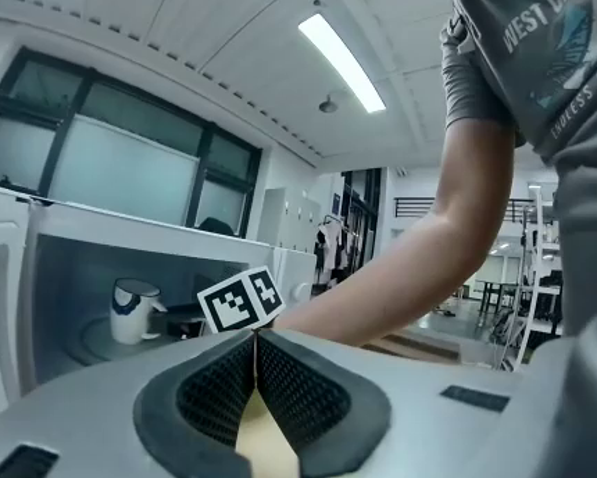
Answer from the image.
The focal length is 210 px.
camera-to-surface at (343, 96) distance:
2.29 meters
nearest pick (the surface at (157, 52), the surface at (331, 161)):
The surface at (157, 52)
point-to-point distance the surface at (157, 52)–the surface at (131, 134):
1.02 meters
depth of the surface at (133, 185):
1.93 meters
the surface at (131, 134) distance from viewpoint:
1.79 meters
depth to the surface at (353, 104):
2.41 meters
